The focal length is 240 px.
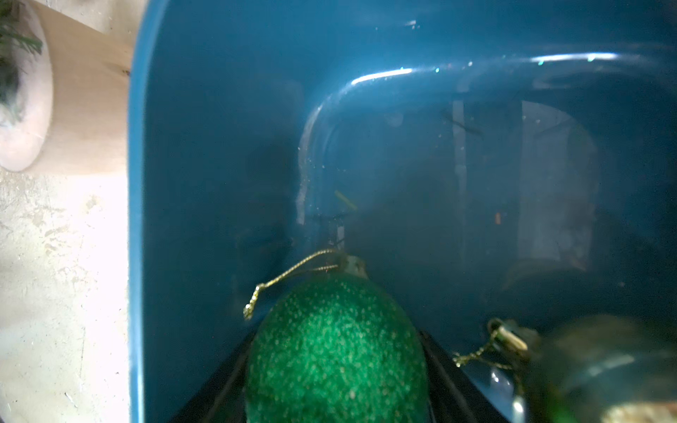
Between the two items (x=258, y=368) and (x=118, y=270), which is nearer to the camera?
(x=258, y=368)

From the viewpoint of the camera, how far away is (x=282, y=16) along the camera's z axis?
2.67 inches

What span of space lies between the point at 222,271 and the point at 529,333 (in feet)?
0.36

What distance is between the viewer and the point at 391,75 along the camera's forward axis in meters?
0.10

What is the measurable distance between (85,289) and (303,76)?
239 millimetres

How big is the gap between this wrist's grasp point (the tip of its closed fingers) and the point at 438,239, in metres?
0.06

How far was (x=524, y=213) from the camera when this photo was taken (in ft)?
0.28

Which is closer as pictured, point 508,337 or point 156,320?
point 156,320

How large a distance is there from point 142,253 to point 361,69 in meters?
0.09

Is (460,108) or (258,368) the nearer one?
(258,368)

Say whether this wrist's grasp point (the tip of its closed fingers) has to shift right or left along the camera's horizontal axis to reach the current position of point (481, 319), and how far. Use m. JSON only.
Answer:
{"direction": "right", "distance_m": 0.056}

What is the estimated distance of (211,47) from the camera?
62 mm

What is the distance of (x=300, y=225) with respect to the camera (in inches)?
4.42

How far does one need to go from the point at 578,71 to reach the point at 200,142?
12.0 cm

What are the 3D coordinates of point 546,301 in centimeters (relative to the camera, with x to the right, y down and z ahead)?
(7.5, 3.0, 8.5)

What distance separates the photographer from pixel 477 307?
92mm

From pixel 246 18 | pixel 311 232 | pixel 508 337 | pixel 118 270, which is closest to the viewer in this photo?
pixel 246 18

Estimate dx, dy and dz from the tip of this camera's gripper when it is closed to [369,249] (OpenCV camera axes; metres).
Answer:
(0.014, -0.035, 0.010)

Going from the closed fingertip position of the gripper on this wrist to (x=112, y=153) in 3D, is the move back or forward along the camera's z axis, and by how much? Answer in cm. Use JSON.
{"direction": "forward", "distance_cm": 3.5}

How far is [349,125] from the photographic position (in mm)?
103

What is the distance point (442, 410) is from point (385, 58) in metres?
0.11

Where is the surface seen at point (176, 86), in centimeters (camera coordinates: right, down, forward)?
(-4.0, -2.9, 5.9)

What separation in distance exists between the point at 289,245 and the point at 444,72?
9.2 centimetres

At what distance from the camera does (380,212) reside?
102 mm

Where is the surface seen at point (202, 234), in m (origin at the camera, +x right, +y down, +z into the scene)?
(-0.041, 0.007, 0.073)

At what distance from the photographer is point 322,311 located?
0.07m

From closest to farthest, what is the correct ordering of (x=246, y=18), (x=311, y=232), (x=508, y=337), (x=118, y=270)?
(x=246, y=18)
(x=508, y=337)
(x=311, y=232)
(x=118, y=270)
